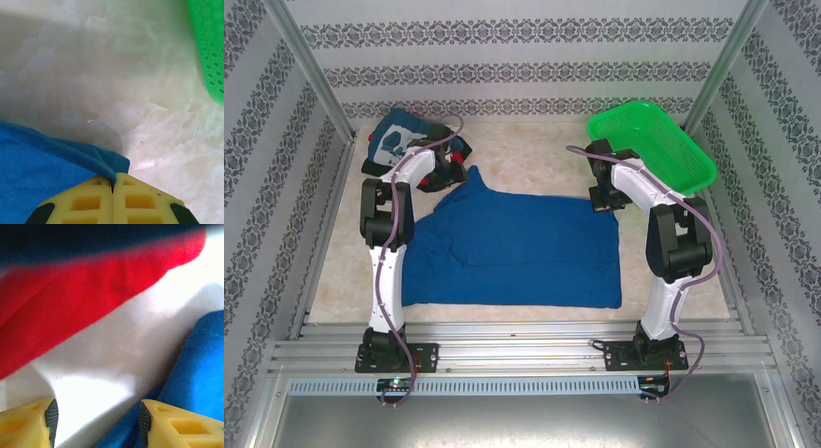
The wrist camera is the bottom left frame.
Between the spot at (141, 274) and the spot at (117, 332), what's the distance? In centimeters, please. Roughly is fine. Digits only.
3

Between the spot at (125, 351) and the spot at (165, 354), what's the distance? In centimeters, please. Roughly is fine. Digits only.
2

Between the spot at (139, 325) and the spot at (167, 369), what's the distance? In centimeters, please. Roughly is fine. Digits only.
3

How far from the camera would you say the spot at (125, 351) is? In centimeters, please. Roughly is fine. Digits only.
10

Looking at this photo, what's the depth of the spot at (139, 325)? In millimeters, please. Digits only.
95

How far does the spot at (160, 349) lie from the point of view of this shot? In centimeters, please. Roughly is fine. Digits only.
10

